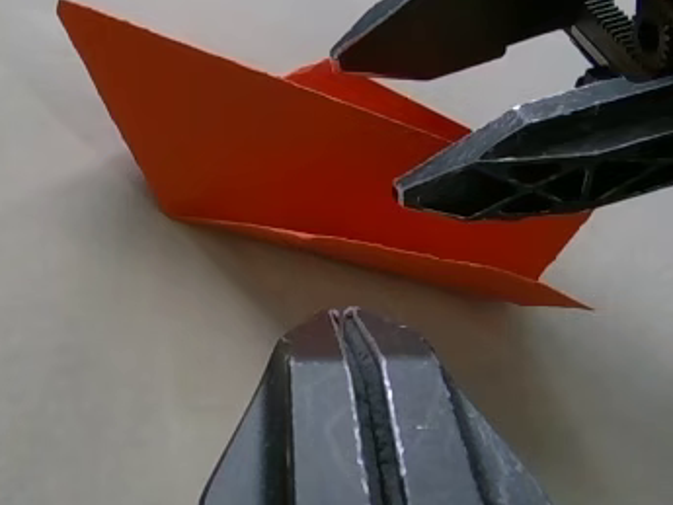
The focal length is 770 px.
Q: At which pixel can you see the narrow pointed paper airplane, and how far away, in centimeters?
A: (283, 153), 18.8 centimeters
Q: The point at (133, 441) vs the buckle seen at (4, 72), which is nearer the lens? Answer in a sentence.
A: I'd need a view that shows the buckle, and this one doesn't.
